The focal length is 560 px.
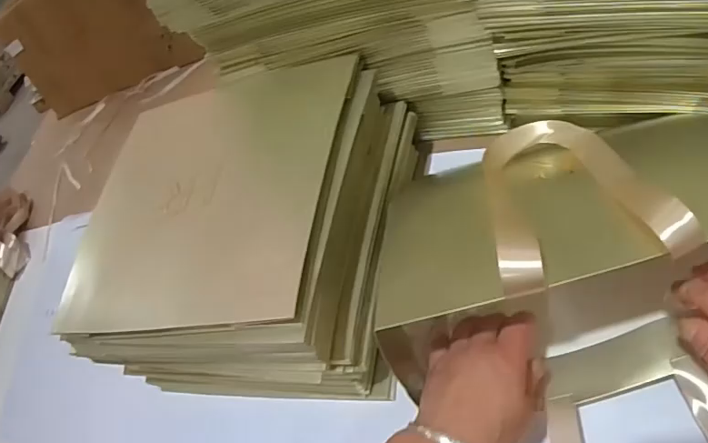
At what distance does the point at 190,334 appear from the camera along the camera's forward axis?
0.424 metres

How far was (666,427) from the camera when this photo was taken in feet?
1.155

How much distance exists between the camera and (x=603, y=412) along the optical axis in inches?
15.41

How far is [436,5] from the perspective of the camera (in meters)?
0.479

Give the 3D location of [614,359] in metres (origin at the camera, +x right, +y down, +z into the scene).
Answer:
(0.206, 0.112, 0.402)

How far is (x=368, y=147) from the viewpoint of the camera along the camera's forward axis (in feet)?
1.833

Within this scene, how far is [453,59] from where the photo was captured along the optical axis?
54.1cm

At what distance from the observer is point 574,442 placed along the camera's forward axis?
367 millimetres

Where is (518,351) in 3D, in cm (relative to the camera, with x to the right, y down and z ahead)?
(11.0, 8.9, 36.0)

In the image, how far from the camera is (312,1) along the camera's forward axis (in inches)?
19.46

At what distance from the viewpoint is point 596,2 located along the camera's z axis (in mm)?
410
